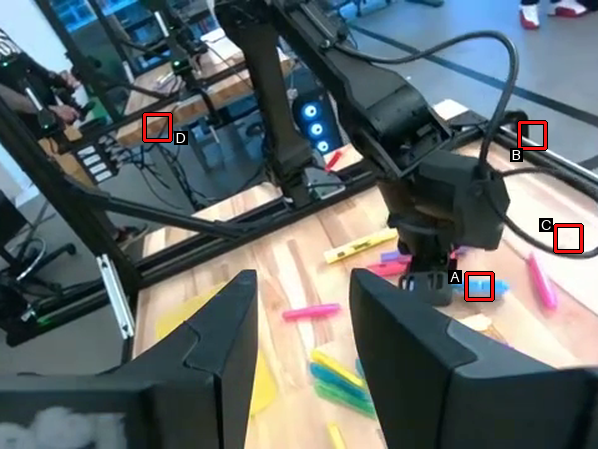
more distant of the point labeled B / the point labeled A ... the point labeled B
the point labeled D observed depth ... 161.6 cm
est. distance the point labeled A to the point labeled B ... 194.7 cm
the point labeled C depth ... 55.4 cm
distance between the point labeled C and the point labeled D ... 147.3 cm
